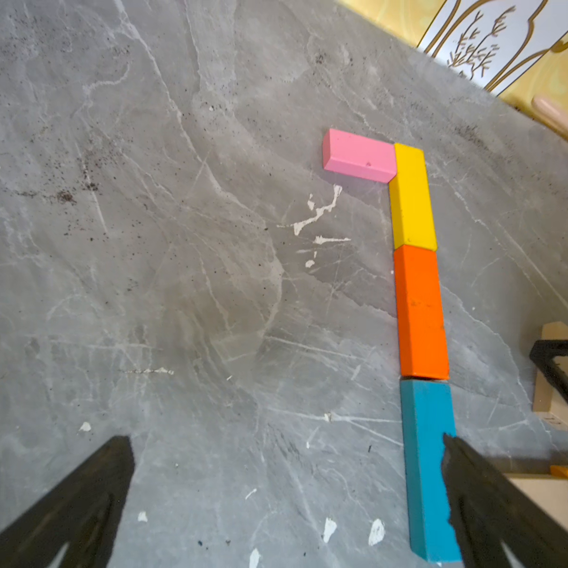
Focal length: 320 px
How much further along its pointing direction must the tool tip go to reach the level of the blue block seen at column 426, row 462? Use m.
0.060m or so.
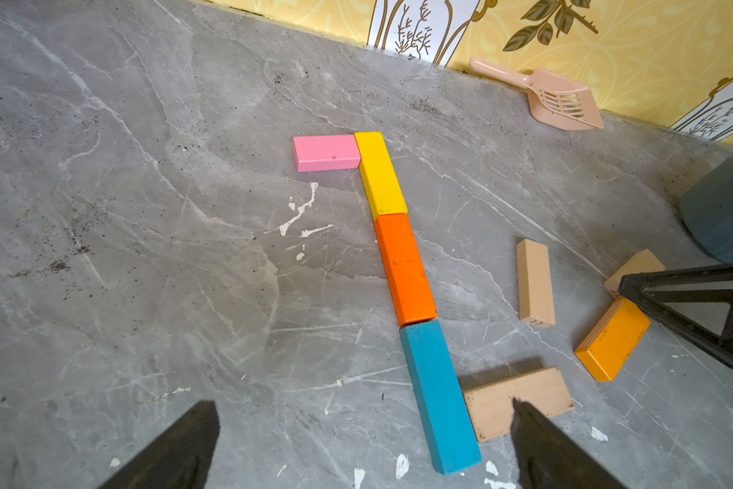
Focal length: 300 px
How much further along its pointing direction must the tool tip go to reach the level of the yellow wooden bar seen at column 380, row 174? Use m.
0.222m or so.
